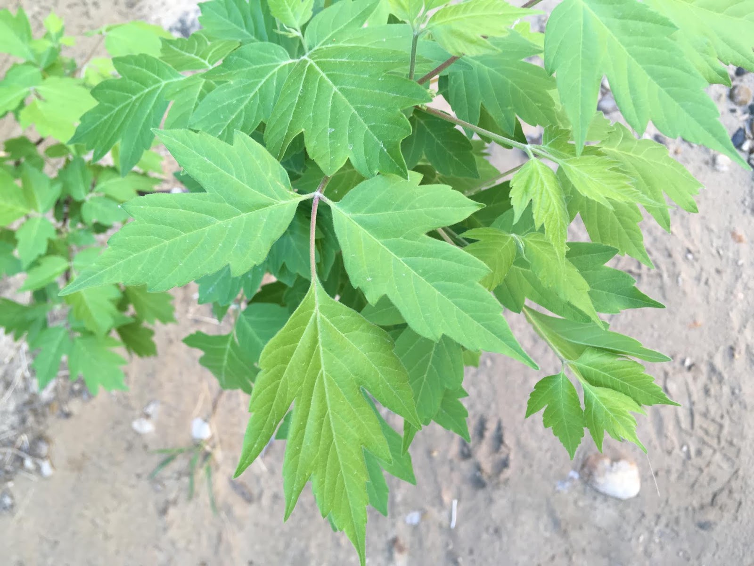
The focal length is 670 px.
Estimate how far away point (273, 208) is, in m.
0.242
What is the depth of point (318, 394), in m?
0.237
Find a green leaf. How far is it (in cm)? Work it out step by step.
Location: (200, 218)
Opposite edges: (65, 293), (282, 168)
Apparent span = sqrt((282 - 65)^2 + (293 - 168)^2) = 250 px
True span ≈ 8.8 cm
Distance = focal length * true span / apparent span = 670 * 8.8 / 250 = 23.6 cm
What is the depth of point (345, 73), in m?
0.235
